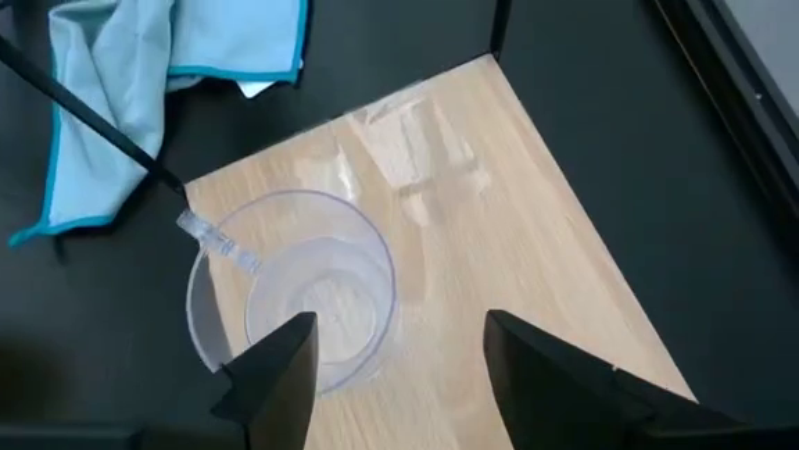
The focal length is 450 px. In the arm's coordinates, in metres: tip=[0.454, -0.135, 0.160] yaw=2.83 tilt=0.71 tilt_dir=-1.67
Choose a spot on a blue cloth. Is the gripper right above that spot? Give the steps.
Blue cloth: at (138, 47)
Where the gripper would land: (421, 370)
Error right in the image ≈ -0.197 m
Error up in the image ≈ 0.233 m
Image right, in the arm's axes = (cos(yaw), sin(yaw)) = (cos(2.83), sin(2.83)) = (-0.952, 0.307)
Image up, in the arm's axes = (-sin(yaw), cos(yaw)) = (-0.307, -0.952)
Move = error right × image right + error up × image up = -0.197 × (-0.952, 0.307) + 0.233 × (-0.307, -0.952) = (0.116, -0.282) m
Target = tip + move = (0.454, -0.135) + (0.116, -0.282) = (0.570, -0.417) m
Length of the move = √(0.116² + (-0.282)²) = 0.305 m
Lined up (within 0.02 m)? 0.305 ≥ 0.02, so no
